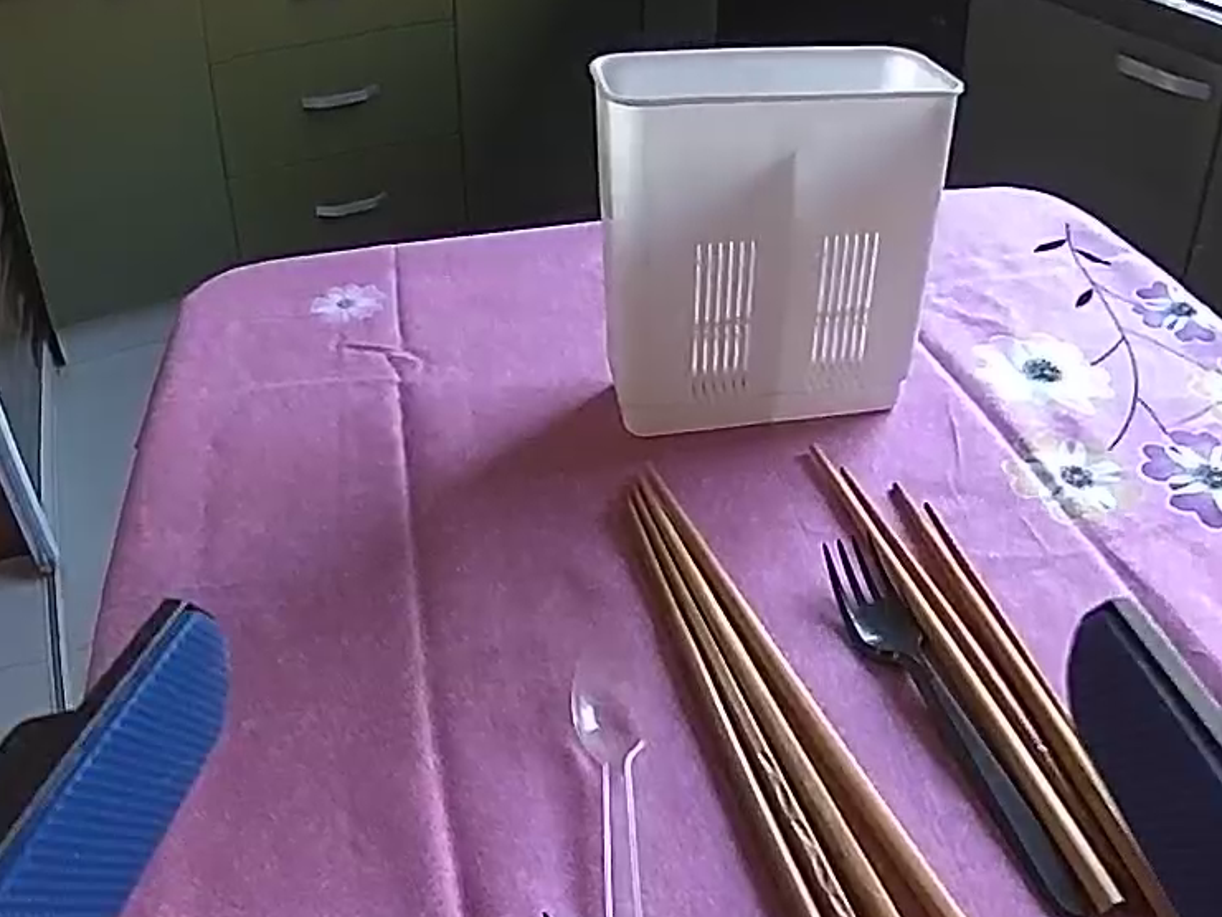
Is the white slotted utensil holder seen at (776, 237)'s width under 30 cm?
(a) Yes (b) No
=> a
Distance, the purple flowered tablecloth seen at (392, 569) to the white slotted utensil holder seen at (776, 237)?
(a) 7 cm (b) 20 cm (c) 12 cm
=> b
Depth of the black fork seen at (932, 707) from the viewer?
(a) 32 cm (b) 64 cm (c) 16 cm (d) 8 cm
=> a
